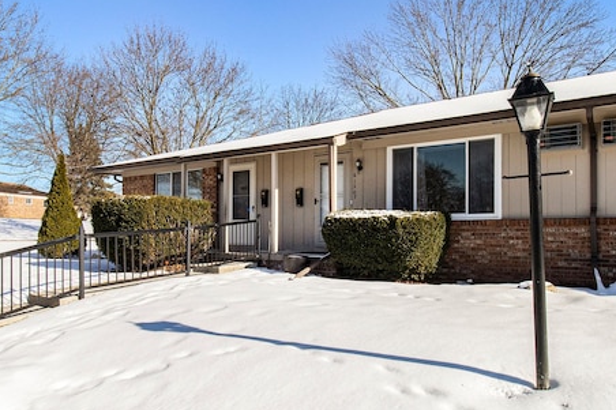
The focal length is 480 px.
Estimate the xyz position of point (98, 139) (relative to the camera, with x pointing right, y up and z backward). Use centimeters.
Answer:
(-1231, 382, -2817)

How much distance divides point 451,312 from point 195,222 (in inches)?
266

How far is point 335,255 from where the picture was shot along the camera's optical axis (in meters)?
8.11

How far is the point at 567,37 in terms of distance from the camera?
22.7 metres

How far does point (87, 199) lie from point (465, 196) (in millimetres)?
26430

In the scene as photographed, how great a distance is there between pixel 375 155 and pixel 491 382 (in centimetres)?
679

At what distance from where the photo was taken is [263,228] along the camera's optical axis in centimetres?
1140

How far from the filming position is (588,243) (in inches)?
281

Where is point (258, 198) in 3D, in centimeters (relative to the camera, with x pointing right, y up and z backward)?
(-121, 15, -1155)

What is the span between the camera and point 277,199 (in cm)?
1023

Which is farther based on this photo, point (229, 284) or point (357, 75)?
point (357, 75)

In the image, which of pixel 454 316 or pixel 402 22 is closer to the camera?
pixel 454 316

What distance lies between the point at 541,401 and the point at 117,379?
308cm

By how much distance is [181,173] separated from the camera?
1264 cm

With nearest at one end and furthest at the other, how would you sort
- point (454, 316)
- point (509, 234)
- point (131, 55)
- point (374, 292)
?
point (454, 316) → point (374, 292) → point (509, 234) → point (131, 55)

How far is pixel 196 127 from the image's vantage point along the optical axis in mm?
28884

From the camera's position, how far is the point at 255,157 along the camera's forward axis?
1164 centimetres

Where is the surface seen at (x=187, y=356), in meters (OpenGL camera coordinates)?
(-1.04, -1.31, -4.05)

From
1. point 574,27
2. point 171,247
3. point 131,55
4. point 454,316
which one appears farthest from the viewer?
point 131,55

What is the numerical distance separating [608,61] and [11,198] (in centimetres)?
4355

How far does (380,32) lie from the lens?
25385 mm

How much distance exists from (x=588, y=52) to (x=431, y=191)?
18556 millimetres
